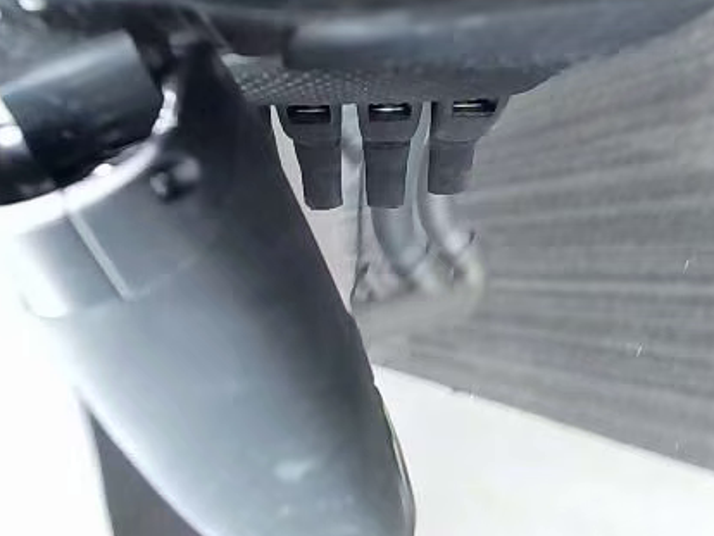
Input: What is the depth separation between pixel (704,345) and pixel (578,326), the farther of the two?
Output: 14.4 cm
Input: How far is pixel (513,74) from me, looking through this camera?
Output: 8.3 cm
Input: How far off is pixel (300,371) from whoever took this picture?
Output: 7.4 cm
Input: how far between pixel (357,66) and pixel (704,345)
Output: 78.6 cm
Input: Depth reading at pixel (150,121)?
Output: 6.0 cm
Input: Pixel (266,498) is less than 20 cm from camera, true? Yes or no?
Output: yes
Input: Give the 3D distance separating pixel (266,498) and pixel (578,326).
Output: 84.5 cm
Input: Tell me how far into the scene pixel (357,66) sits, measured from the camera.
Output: 6.8 cm
